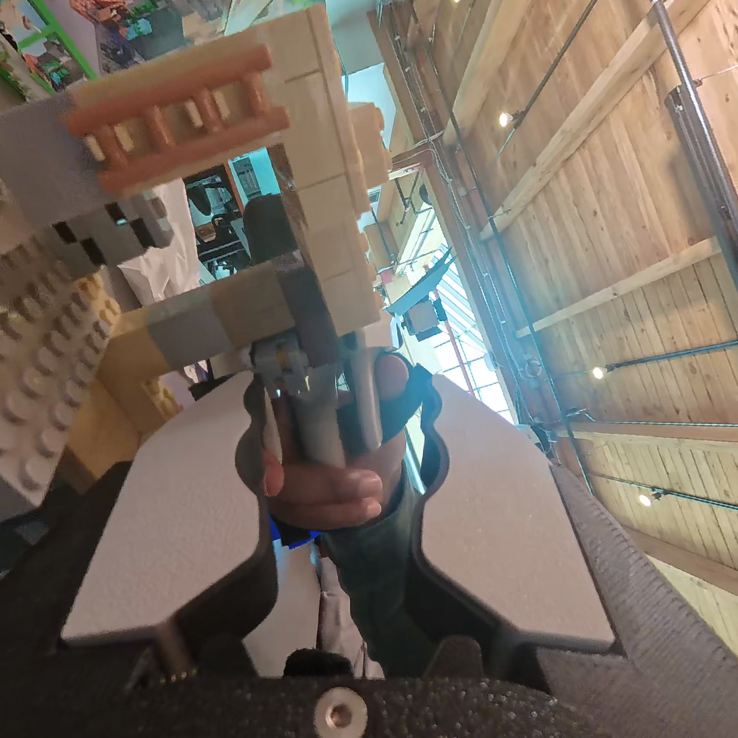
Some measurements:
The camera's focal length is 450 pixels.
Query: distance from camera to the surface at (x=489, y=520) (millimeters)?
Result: Approx. 78 millimeters
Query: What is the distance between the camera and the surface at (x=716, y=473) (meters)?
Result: Approx. 3.480 meters
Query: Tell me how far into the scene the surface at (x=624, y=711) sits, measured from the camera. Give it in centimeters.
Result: Approx. 5.2 centimeters
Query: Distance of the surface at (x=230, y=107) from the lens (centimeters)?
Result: Approx. 8.4 centimeters
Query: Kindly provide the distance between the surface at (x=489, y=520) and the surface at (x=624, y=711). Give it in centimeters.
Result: Approx. 3.1 centimeters
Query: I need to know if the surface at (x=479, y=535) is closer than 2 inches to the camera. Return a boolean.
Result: False
